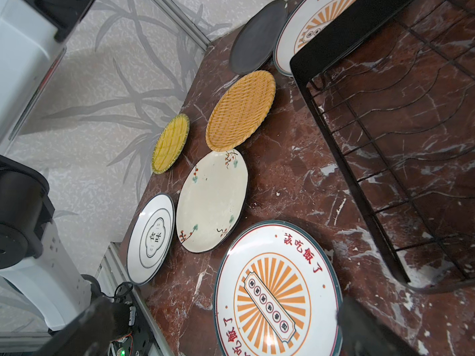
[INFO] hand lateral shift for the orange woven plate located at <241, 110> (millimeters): right 44
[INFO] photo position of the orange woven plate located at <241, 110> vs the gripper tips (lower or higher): higher
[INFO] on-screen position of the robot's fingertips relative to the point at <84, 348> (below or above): above
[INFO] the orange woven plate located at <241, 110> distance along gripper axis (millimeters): 422
